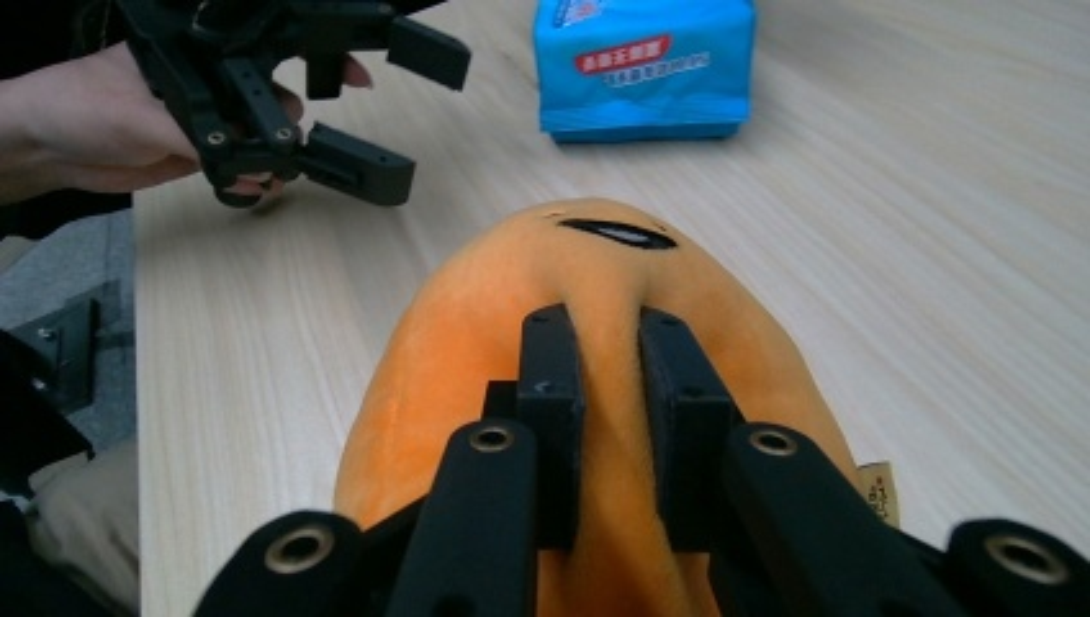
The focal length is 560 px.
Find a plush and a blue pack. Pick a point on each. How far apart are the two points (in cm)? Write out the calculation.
Plush: pixel (458, 353), depth ≈ 11.8 cm
Blue pack: pixel (646, 60), depth ≈ 27.8 cm
Offset in the image plane ≈ 15.0 cm
Depth offset = 27.8 - 11.8 = 16.0 cm
Straight-line distance = √(offset in the image plane² + depth offset²) = √(15.0² + 16.0²) = 21.9 cm
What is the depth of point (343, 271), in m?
0.287
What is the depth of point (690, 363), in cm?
8.4
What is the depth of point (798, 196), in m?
0.276
